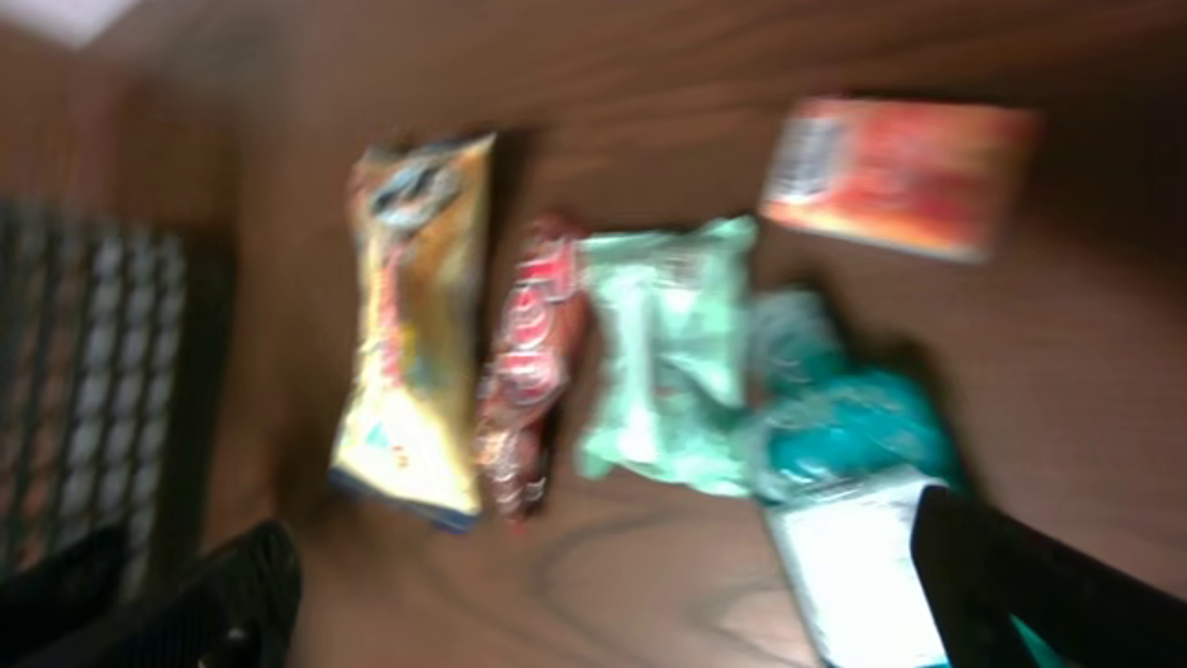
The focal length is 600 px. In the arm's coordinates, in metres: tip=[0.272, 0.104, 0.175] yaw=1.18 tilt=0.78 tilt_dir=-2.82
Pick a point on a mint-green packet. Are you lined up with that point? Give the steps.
Mint-green packet: pixel (664, 281)
Where the gripper would land if lowered straight down: (812, 473)
Offset right in the image ≈ -0.060 m
Offset up in the image ≈ 0.080 m
Image right, in the arm's axes = (cos(yaw), sin(yaw)) = (cos(1.18), sin(1.18)) = (0.381, 0.925)
Image up, in the arm's axes = (-sin(yaw), cos(yaw)) = (-0.925, 0.381)
Move = offset right * image right + offset up * image up = -0.060 * (0.381, 0.925) + 0.080 * (-0.925, 0.381) = (-0.097, -0.025) m
Target = tip + move = (0.272, 0.104) + (-0.097, -0.025) = (0.175, 0.079) m
Distance to move = sqrt((-0.097)^2 + (-0.025)^2) = 0.100 m
Lined up (within 0.02 m)? 0.100 >= 0.02, so no
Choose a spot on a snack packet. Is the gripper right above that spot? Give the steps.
Snack packet: pixel (418, 188)
Where the gripper would land if lowered straight down: (812, 473)
Offset right in the image ≈ -0.179 m
Offset up in the image ≈ 0.134 m
Image right, in the arm's axes = (cos(yaw), sin(yaw)) = (cos(1.18), sin(1.18)) = (0.381, 0.925)
Image up, in the arm's axes = (-sin(yaw), cos(yaw)) = (-0.925, 0.381)
Move = offset right * image right + offset up * image up = -0.179 * (0.381, 0.925) + 0.134 * (-0.925, 0.381) = (-0.192, -0.115) m
Target = tip + move = (0.272, 0.104) + (-0.192, -0.115) = (0.080, -0.011) m
Distance to move = sqrt((-0.192)^2 + (-0.115)^2) = 0.224 m
Lined up (within 0.02 m)? 0.224 >= 0.02, so no
